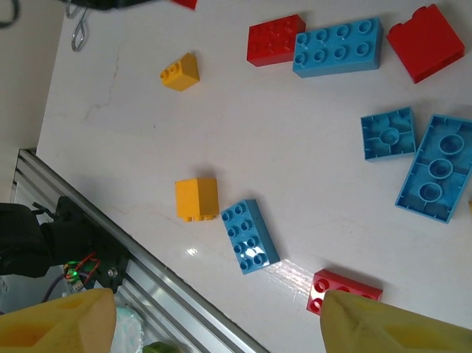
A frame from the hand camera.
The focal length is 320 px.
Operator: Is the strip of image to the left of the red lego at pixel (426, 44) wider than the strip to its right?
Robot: Yes
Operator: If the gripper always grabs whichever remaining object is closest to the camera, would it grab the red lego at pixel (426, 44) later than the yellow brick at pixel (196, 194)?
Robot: No
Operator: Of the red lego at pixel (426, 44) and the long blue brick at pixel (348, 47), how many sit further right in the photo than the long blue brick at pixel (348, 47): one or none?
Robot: One
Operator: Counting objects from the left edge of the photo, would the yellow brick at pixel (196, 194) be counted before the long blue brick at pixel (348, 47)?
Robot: Yes
